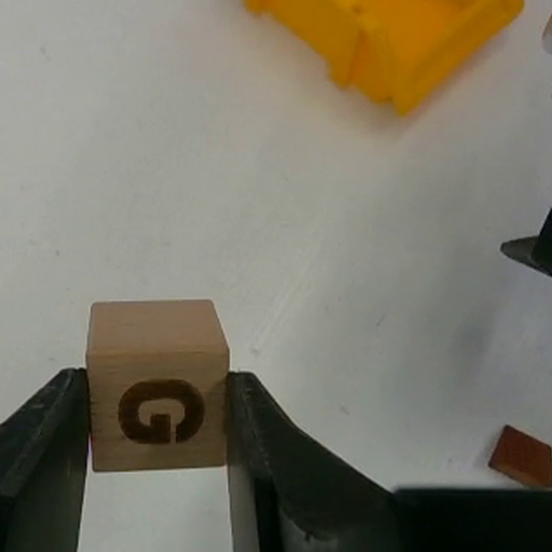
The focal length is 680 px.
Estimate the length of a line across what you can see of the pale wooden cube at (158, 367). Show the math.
True size ≈ 4.1 cm
Edge pixels: (156, 302), (162, 467)
Size in the image = √((162 − 156)² + (467 − 302)²) = 165 px
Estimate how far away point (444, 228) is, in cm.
45.4
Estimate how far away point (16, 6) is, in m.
0.525
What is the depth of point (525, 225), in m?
0.451
